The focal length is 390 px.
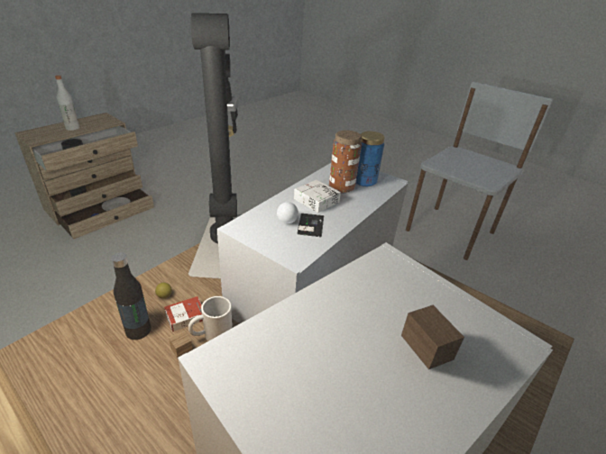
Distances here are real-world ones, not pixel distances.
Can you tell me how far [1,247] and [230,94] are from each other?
1743 mm

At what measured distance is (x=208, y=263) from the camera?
1.149 meters

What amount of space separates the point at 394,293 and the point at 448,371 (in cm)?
15.7

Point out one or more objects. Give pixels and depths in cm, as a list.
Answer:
- card (310, 225): 88.2 cm
- bottle (130, 300): 83.9 cm
- mug (214, 323): 87.9 cm
- ball (288, 213): 85.2 cm

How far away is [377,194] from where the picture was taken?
101.8 cm

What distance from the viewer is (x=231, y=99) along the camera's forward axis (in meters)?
1.410

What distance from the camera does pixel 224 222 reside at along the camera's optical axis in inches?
47.21

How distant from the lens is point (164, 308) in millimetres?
971

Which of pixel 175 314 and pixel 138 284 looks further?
pixel 175 314

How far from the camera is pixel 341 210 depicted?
0.944 metres

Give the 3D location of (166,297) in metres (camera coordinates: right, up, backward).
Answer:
(-0.360, -0.186, -1.013)

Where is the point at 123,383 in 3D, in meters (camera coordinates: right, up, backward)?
(-0.385, -0.334, -0.819)

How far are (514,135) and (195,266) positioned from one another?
6.464ft

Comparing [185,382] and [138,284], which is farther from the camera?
[138,284]

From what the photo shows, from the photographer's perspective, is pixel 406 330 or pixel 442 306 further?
pixel 442 306

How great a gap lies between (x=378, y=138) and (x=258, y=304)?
0.497 meters

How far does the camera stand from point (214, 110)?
0.974 m

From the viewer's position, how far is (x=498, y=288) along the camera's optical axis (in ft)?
7.038
